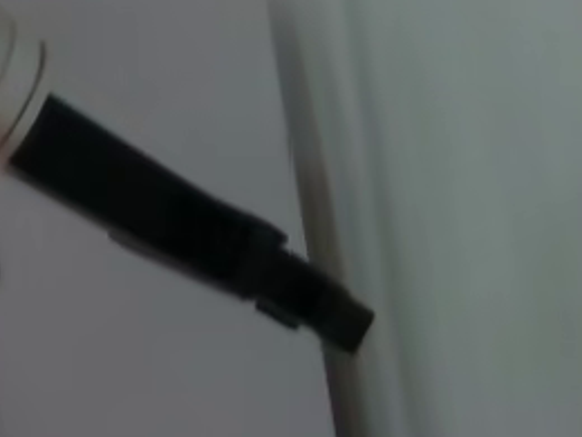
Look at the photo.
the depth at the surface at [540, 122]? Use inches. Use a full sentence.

The distance between the lens and the surface at [540, 122] is 40.1 in.

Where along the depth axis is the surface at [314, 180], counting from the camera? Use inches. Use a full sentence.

Relative to the camera, the surface at [314, 180] sits at a depth of 73.2 in.

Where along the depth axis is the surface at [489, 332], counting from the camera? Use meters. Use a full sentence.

The range from the camera to the surface at [489, 332] is 1.227 m.

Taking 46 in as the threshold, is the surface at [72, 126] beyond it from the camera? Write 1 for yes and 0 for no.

0

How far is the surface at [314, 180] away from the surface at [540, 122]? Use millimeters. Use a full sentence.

The surface at [540, 122] lies at a distance from the surface at [314, 180] of about 857 mm.

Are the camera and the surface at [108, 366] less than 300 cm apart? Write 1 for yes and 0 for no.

1

